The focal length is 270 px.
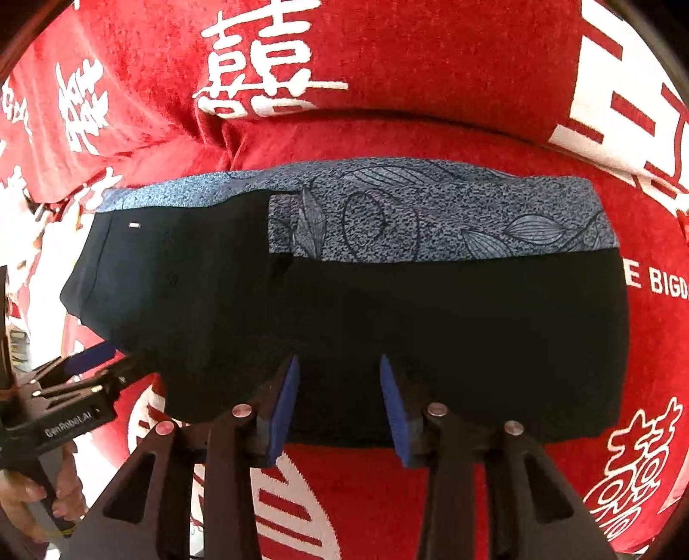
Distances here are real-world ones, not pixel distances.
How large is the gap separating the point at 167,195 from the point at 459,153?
0.286m

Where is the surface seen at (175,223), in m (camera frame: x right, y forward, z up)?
(-0.160, 0.220, 0.071)

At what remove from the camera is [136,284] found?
8.48 inches

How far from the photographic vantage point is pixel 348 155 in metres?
0.208

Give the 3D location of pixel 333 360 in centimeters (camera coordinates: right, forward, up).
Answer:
(-0.3, 14.7, -3.7)

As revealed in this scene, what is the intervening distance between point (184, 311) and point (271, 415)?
15.8 centimetres

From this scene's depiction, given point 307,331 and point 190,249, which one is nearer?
point 307,331

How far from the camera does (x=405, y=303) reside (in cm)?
14.8

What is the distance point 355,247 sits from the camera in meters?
0.157

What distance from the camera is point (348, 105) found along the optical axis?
0.596 ft

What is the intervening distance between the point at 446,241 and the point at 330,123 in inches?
6.87

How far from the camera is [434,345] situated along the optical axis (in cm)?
13.8

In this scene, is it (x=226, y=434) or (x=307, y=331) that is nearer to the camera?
(x=226, y=434)

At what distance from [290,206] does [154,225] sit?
171 millimetres

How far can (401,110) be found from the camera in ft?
0.584

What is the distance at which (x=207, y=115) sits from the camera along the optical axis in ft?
0.712

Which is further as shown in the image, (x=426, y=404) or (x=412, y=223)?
(x=412, y=223)
